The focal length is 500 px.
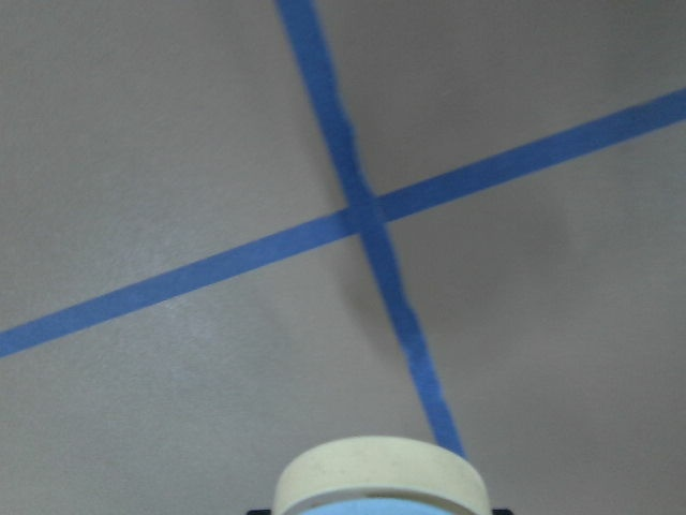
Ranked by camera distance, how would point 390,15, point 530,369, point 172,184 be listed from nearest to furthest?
point 390,15 < point 172,184 < point 530,369

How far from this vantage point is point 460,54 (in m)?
0.16

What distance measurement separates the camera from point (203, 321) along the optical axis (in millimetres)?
204

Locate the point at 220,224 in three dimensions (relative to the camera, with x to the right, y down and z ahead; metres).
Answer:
(-0.046, -0.013, 0.187)

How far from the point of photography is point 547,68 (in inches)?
6.44

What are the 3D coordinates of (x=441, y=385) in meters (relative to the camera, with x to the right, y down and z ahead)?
(0.042, 0.054, 0.211)

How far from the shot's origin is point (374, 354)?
20.8 centimetres

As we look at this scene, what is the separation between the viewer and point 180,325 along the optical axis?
0.674 feet

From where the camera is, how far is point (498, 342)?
20.2 cm

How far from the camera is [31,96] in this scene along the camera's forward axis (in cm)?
16.7

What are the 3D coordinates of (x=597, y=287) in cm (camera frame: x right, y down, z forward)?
(9.9, 1.1, 19.3)

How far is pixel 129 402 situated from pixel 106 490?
57 mm

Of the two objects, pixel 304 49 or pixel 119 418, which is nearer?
pixel 304 49

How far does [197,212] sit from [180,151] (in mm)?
23

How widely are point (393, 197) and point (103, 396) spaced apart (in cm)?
15.5

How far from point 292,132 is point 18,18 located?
9.2 cm

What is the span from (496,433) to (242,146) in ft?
0.53

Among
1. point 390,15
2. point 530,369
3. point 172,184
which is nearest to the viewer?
point 390,15

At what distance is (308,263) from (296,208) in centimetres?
2.2

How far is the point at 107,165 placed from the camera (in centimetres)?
17.8

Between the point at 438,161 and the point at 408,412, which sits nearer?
the point at 438,161

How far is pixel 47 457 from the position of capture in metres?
0.23

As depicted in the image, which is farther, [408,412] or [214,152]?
[408,412]
